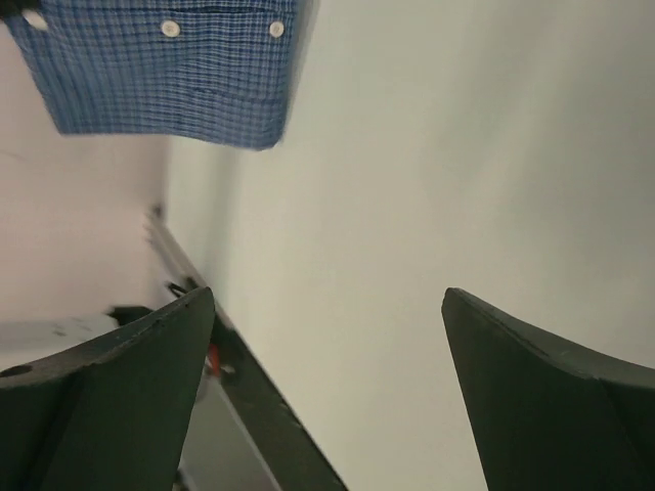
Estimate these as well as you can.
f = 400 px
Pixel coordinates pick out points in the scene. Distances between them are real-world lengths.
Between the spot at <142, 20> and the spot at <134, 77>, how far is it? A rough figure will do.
~49mm
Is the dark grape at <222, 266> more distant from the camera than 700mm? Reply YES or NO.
dark grape not visible
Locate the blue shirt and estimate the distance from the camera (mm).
<175, 72>, 370mm
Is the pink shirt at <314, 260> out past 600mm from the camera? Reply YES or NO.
not in view
